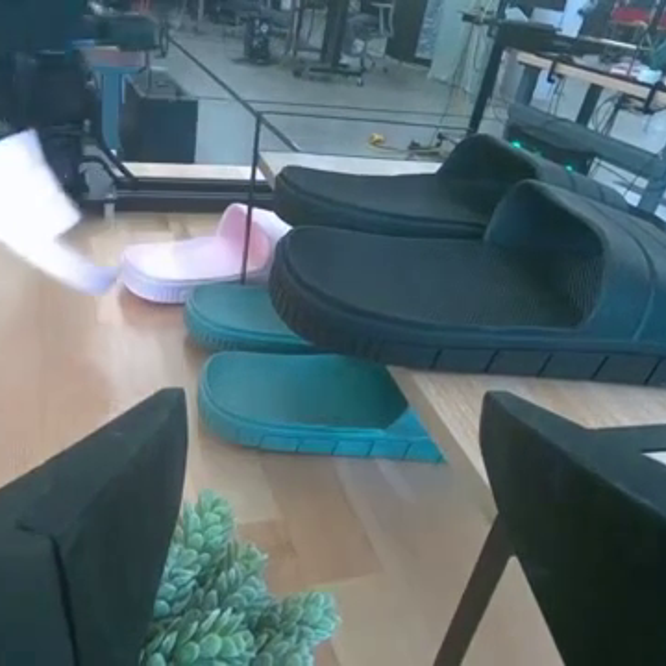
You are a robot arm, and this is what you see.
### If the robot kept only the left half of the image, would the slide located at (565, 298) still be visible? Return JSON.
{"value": "no"}

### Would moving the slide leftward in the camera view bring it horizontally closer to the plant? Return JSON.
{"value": "yes"}

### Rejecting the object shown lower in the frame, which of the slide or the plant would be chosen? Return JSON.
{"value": "the slide"}

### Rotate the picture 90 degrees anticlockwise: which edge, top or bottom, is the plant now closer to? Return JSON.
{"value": "bottom"}

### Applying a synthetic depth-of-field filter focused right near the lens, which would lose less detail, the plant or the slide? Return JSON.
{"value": "the plant"}

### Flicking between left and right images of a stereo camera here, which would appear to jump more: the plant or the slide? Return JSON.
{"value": "the plant"}

